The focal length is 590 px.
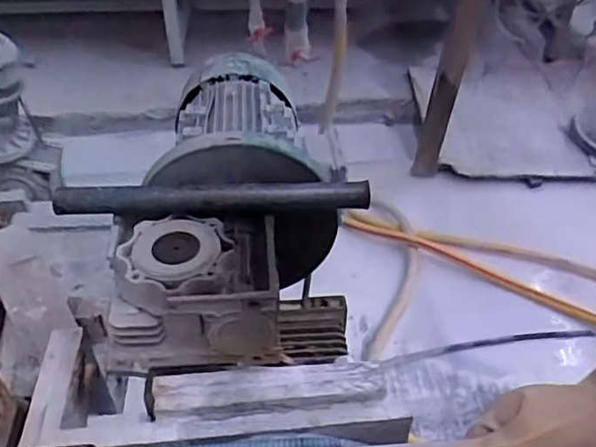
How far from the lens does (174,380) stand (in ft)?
1.664

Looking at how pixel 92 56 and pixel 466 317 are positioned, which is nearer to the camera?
pixel 466 317

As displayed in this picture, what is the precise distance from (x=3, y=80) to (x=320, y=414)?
0.983 m

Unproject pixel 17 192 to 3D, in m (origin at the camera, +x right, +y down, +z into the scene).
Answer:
(-0.643, -0.070, 1.352)

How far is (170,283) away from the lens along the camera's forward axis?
463 millimetres

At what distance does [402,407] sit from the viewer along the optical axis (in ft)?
4.363

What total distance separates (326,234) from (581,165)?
1.610 metres

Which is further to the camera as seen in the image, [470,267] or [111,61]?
[111,61]

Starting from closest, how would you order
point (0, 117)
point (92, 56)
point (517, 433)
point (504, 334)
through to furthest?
point (517, 433) < point (0, 117) < point (504, 334) < point (92, 56)

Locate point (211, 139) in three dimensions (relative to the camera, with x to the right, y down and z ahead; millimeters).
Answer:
(-73, -72, 506)

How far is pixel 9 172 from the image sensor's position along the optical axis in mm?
1309

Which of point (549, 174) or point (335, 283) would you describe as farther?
point (549, 174)

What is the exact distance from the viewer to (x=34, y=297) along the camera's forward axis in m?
0.706

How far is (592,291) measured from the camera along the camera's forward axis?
5.697 feet

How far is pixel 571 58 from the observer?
2.481 m

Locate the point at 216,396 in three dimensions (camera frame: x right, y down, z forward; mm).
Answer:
(-70, 147, 499)

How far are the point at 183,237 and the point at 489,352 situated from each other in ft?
3.639

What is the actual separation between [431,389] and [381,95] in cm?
162.3

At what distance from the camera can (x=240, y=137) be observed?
0.513 m

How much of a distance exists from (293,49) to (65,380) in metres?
1.469

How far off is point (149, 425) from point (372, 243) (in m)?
1.194

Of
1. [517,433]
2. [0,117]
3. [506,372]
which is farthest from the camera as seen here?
[506,372]

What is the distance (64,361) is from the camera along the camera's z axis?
533mm
